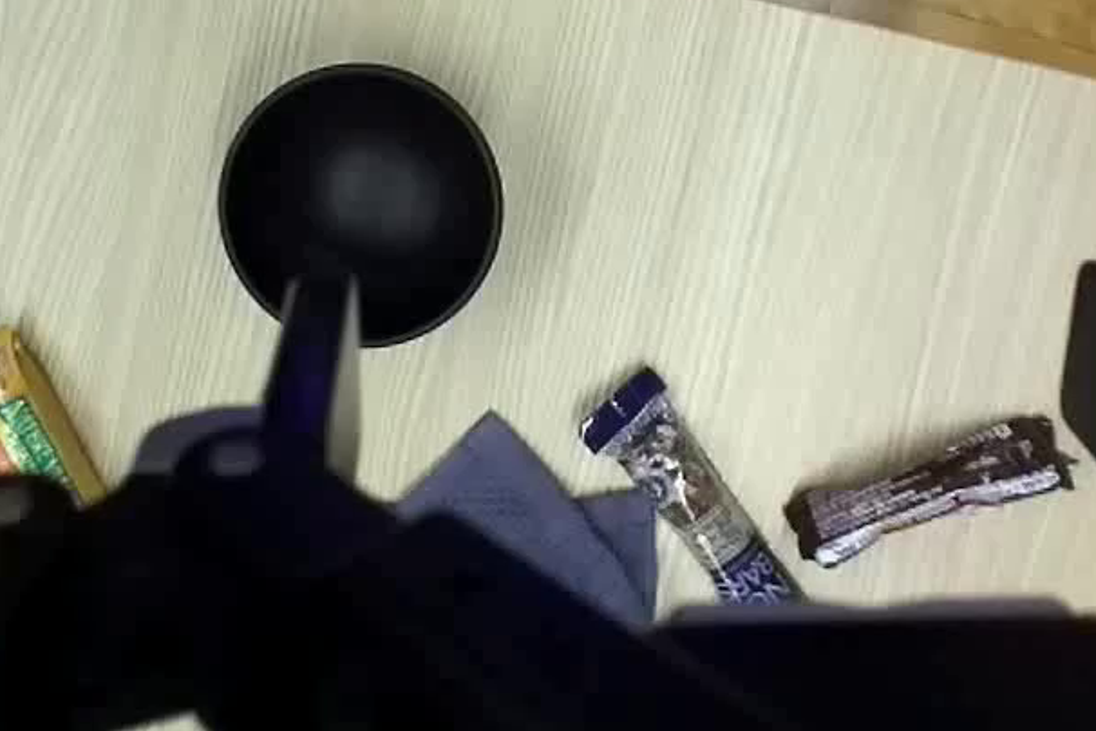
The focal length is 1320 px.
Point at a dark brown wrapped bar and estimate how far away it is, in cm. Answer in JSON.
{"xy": [934, 487], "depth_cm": 59.7}
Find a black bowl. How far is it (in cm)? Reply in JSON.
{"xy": [362, 158], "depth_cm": 60.6}
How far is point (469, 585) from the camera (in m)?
0.09
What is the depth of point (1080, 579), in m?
0.62
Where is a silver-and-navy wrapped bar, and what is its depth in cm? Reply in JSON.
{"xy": [699, 487], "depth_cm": 61.0}
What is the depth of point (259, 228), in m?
0.59
